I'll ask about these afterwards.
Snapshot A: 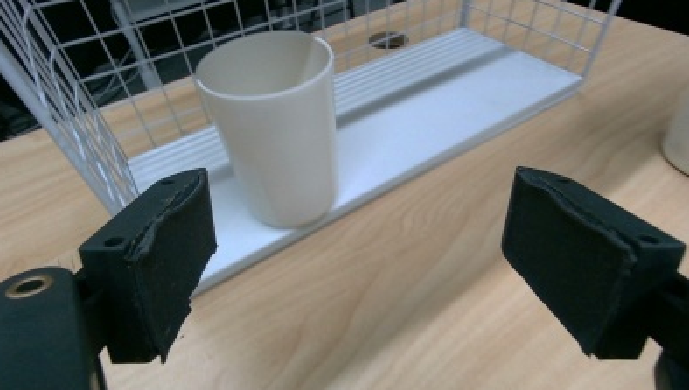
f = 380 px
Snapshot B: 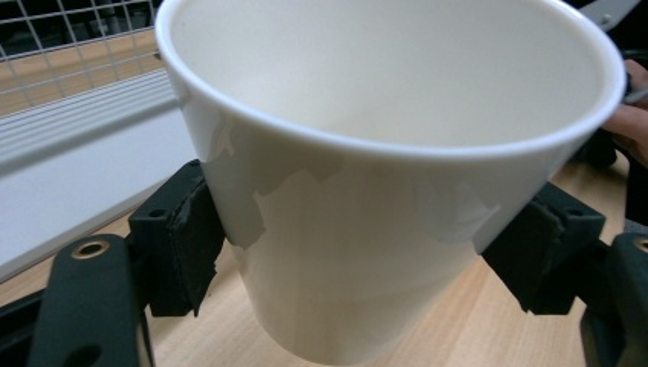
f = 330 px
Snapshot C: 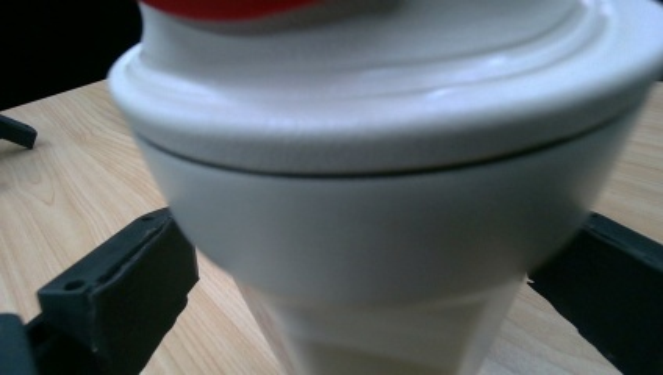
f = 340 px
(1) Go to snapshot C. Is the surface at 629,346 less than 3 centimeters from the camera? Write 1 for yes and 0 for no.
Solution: 0
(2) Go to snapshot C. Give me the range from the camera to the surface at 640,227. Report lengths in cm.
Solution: 20.1 centimeters
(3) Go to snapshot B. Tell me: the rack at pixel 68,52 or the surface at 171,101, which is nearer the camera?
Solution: the surface at 171,101
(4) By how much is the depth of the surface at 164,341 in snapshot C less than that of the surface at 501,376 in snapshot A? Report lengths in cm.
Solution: 2.7 centimeters
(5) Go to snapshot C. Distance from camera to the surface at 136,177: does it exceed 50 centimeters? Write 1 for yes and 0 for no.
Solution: 0
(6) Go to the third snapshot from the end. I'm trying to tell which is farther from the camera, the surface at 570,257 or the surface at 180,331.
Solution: the surface at 180,331
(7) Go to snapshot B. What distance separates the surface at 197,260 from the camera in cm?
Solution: 8.0 centimeters
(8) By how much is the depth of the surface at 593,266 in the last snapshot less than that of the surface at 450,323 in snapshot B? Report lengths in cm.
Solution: 15.0 centimeters
